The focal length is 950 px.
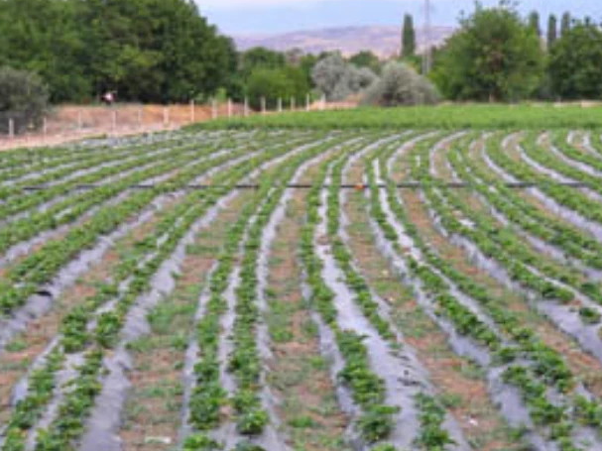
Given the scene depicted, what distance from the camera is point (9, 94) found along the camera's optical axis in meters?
46.7

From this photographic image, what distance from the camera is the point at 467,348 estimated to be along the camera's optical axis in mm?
11271

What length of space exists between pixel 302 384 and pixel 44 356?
9.70 ft

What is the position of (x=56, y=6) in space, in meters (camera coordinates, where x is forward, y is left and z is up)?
(71.36, 17.90, 16.03)

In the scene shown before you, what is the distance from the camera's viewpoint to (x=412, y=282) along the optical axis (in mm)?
14735

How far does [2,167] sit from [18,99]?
18.1 m

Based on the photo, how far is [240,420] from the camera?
8423 mm

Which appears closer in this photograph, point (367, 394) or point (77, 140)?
point (367, 394)

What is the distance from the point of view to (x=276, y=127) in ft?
169

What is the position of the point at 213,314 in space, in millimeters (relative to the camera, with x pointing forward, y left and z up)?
(12499, 1139, -1172)

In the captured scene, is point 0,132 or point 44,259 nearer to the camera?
point 44,259

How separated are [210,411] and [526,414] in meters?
3.05

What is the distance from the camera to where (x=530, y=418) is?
894cm

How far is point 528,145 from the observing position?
1491 inches

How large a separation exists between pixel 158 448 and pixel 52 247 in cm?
885

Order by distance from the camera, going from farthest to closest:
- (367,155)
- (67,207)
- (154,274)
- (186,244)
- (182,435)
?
(367,155)
(67,207)
(186,244)
(154,274)
(182,435)

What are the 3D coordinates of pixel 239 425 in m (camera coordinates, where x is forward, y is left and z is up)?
(8.35, 0.54, -1.77)

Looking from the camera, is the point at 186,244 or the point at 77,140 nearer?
the point at 186,244

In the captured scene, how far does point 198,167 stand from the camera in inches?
1211

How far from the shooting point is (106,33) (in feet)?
208

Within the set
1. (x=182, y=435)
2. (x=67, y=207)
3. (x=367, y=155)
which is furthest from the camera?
(x=367, y=155)

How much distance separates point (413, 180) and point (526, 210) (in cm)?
705

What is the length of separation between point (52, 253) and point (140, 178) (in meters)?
11.1
